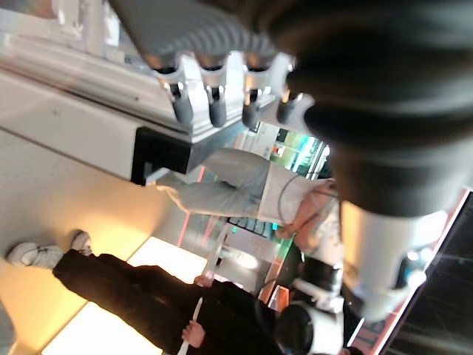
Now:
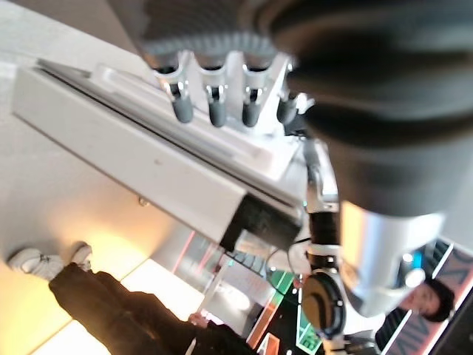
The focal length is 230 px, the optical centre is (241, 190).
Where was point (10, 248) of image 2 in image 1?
[5, 245]
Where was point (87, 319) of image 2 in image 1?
[97, 296]
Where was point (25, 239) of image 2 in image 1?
[18, 235]
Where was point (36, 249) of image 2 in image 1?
[31, 242]
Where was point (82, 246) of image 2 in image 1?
[79, 234]
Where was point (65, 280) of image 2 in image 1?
[67, 266]
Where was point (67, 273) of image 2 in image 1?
[68, 259]
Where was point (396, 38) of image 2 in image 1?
on the gripper
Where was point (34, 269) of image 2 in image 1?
[34, 261]
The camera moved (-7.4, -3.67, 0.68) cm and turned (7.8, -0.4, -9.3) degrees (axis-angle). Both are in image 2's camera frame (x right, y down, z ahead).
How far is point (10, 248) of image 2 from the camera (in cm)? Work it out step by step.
Match in image 1: (5, 245)
Lens distortion: small
With the camera's turn undone = (5, 245) rotated by (-7.8, 0.4, 9.3) degrees = (-7, 238)
Disparity in x = -7 - 10 = -17 px
Pixels from centre = -7 - 241 = -248 px
Depth = (focal length * move right - pixels from centre * move ahead) / disparity = (230 * (-7.4) - (-248) * 0.68) / (-17) = (-1702 - (-168.64)) / (-17) = -1533.36 / (-17) = 90.2 cm
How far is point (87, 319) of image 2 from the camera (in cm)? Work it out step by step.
Match in image 1: (97, 296)
Lens distortion: small
With the camera's turn undone = (97, 296) rotated by (-7.8, 0.4, 9.3) degrees = (71, 309)
Disparity in x = 71 - 87 = -16 px
Pixels from centre = 71 - 241 = -170 px
Depth = (focal length * move right - pixels from centre * move ahead) / disparity = (230 * (-7.4) - (-170) * 0.68) / (-16) = (-1702 - (-115.6)) / (-16) = -1586.4 / (-16) = 99.2 cm
